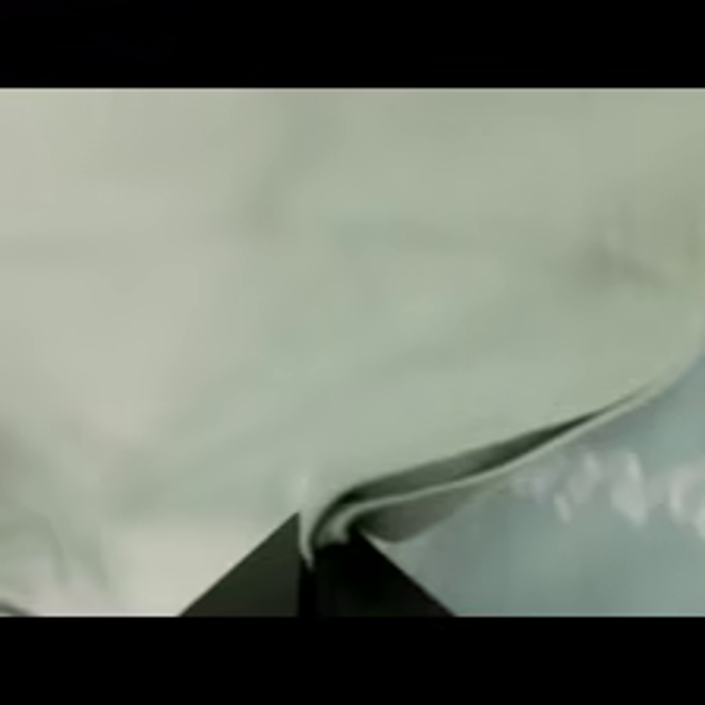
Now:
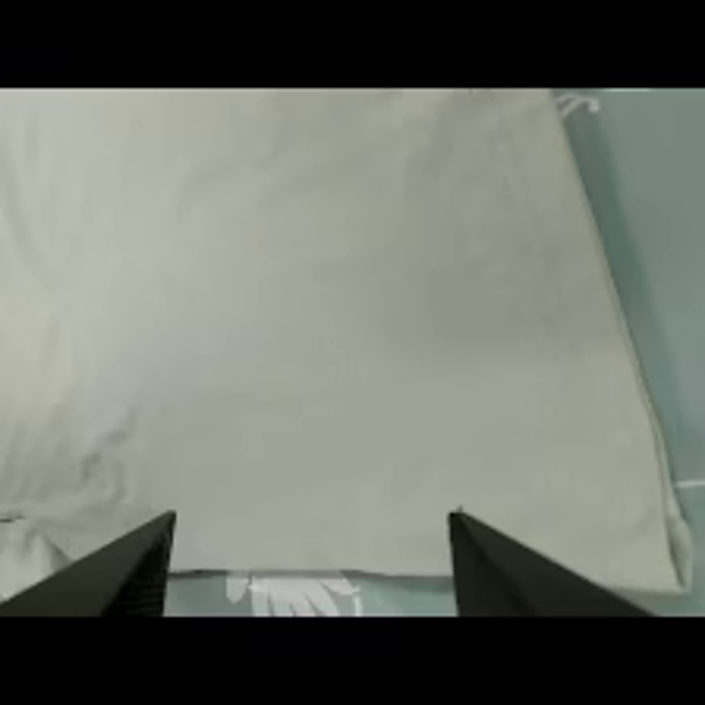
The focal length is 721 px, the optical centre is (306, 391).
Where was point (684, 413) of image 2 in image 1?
out of view
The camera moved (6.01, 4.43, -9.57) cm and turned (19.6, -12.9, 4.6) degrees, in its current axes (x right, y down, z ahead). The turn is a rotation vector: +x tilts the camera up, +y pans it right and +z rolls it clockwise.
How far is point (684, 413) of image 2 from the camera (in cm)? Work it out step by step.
Match in image 1: out of view, so can't triangulate
Depth ≈ 21.6 cm
